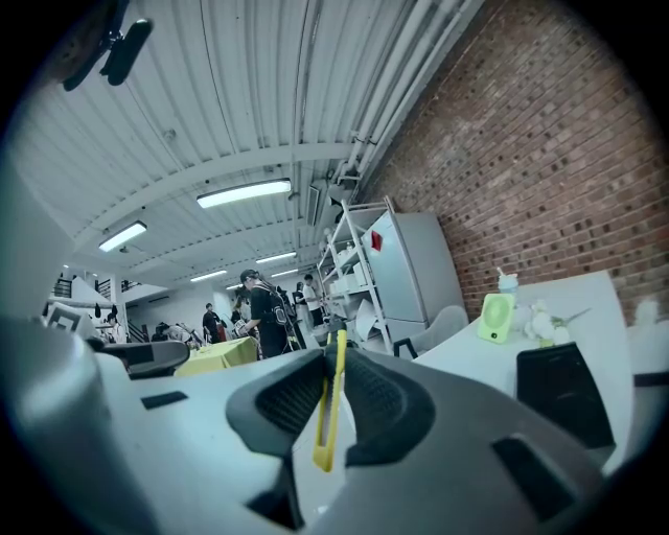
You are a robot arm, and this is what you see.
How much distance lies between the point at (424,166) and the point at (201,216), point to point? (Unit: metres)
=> approx. 3.42 metres
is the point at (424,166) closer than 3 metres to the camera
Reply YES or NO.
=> YES
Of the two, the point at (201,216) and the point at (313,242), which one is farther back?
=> the point at (313,242)
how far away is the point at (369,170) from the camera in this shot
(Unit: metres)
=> approx. 2.06 metres
